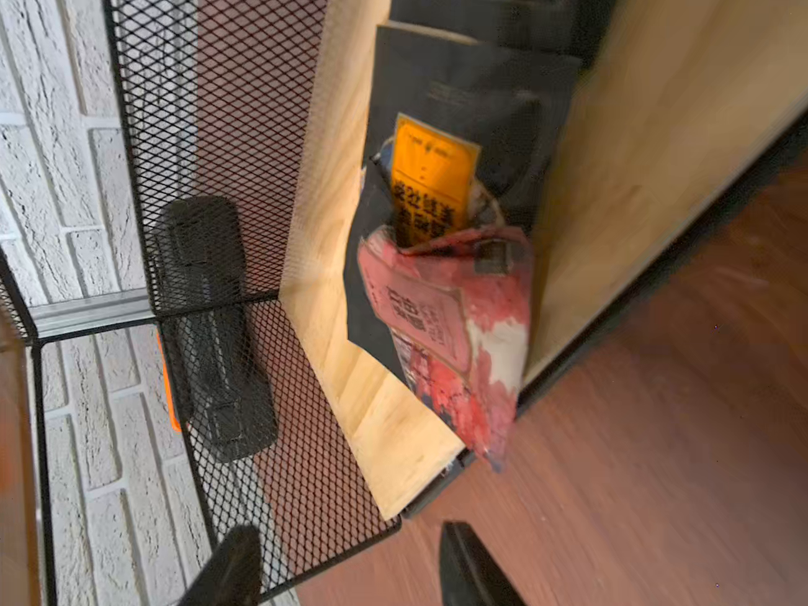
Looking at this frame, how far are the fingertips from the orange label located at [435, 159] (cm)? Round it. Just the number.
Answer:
10
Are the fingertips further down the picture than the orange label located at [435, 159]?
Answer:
yes
